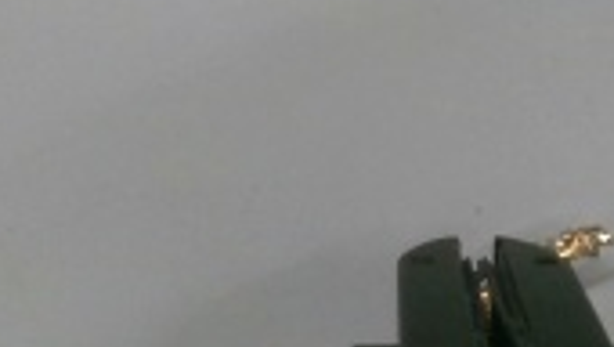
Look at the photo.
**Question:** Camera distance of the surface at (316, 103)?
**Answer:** The depth is 6 inches.

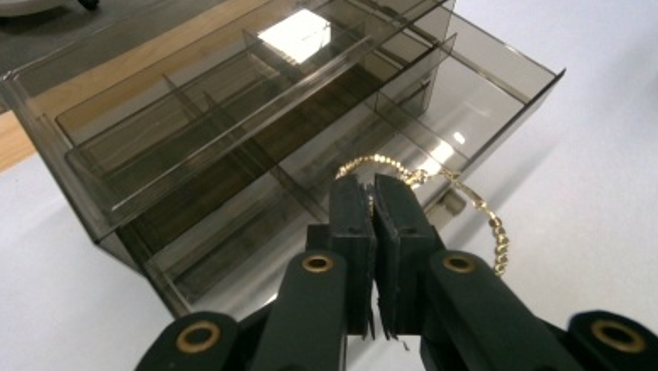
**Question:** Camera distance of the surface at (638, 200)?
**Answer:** The depth is 10 inches.

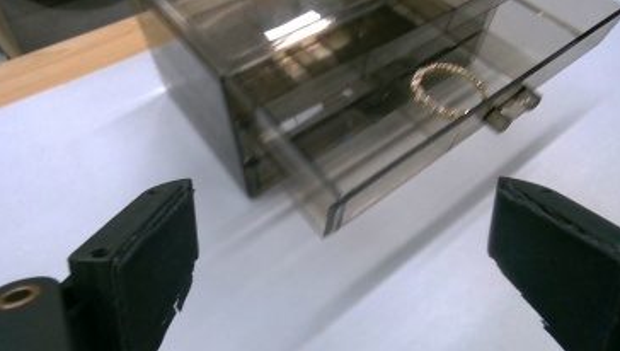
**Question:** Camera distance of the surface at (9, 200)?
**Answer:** The depth is 10 inches.

